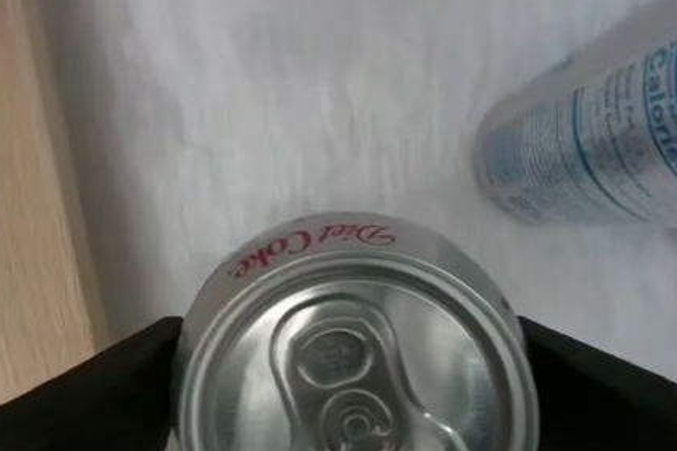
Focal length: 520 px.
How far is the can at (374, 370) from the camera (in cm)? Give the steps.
Real span ≈ 5.7 cm
Edges: (177, 370), (528, 370)
Span in pixels = 528 - 177 = 351 px
Distance = focal length * real span / span in pixels = 520 * 5.7 / 351 = 8.4 cm
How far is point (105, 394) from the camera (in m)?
0.07
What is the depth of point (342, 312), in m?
0.08
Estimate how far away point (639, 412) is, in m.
0.07
